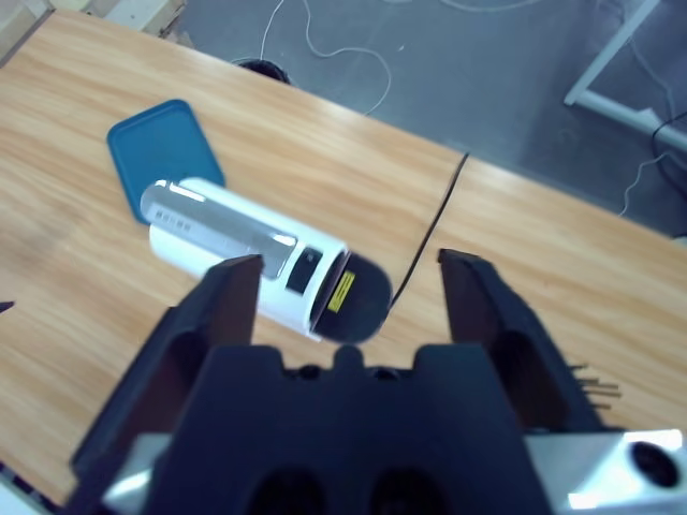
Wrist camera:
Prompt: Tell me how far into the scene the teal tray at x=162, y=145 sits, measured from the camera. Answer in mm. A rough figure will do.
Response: 603 mm

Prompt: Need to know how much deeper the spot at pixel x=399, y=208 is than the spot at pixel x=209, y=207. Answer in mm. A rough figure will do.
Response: 238 mm

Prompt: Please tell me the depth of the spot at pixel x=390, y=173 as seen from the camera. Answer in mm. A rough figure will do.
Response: 586 mm

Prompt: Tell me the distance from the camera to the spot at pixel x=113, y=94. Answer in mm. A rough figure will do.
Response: 636 mm

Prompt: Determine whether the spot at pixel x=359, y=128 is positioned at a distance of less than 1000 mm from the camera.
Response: yes

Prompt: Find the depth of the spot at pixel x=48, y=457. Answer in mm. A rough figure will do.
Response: 460 mm

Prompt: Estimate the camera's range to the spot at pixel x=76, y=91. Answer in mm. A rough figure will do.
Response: 639 mm

